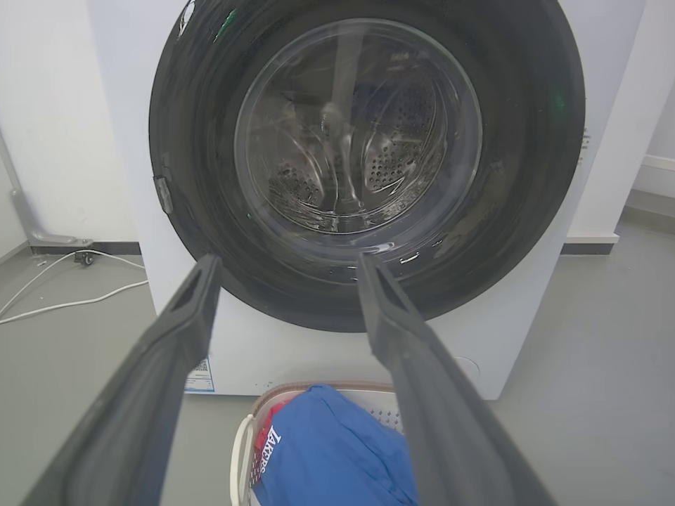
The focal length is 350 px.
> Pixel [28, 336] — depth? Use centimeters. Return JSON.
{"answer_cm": 77.2}
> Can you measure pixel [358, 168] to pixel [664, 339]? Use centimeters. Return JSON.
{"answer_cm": 92.5}
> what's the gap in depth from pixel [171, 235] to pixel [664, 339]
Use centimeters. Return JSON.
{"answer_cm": 43.1}
